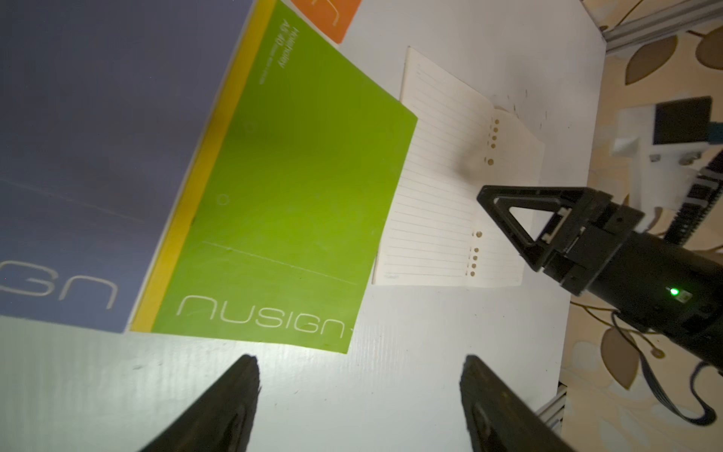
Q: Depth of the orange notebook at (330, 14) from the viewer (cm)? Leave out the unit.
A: 18.9
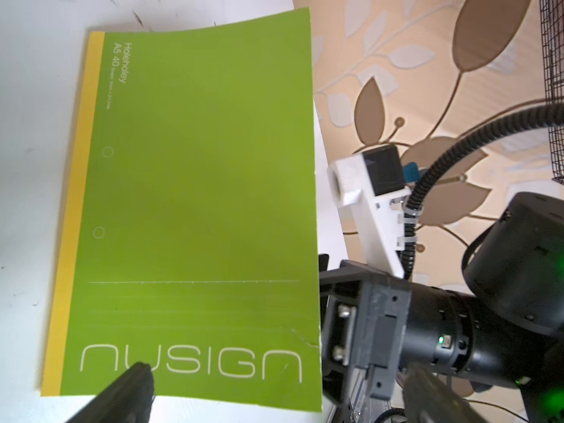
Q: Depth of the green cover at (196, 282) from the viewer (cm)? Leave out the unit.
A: 13.6
